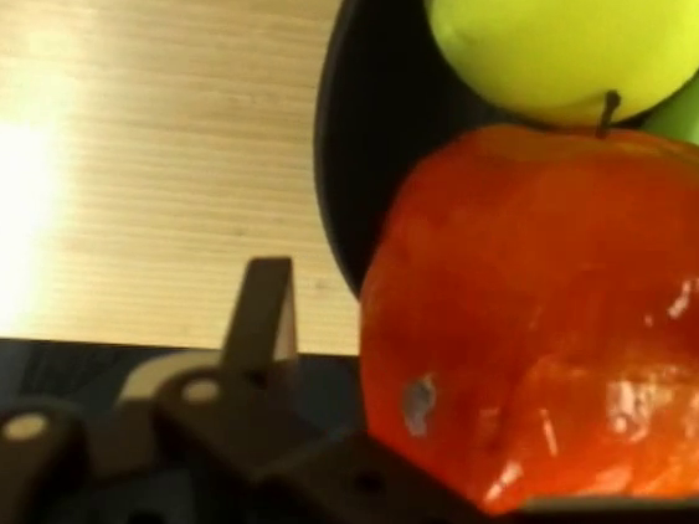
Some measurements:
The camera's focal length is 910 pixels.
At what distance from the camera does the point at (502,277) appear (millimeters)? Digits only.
141
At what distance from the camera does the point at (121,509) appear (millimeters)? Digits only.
105
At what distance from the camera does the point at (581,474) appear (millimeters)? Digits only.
139
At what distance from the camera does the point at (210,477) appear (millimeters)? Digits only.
104
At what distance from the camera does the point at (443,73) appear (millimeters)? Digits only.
215
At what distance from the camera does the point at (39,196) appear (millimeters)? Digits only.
249
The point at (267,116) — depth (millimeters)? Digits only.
235
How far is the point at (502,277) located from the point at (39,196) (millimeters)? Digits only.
153
